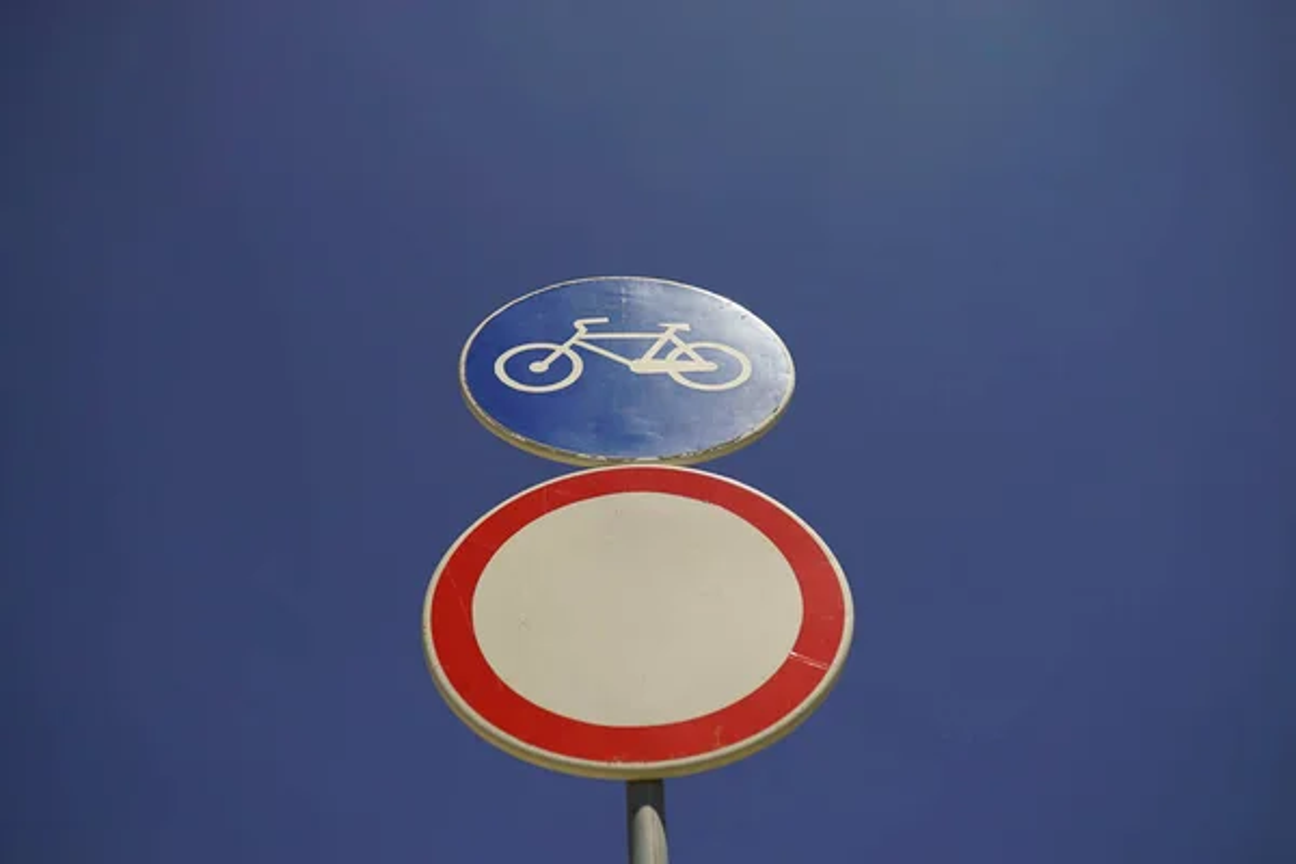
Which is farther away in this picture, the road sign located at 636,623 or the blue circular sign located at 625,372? blue circular sign
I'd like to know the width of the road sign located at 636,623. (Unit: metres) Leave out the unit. 0.59
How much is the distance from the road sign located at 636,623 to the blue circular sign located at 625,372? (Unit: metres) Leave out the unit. 0.77
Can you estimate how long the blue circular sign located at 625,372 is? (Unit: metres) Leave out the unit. 0.61
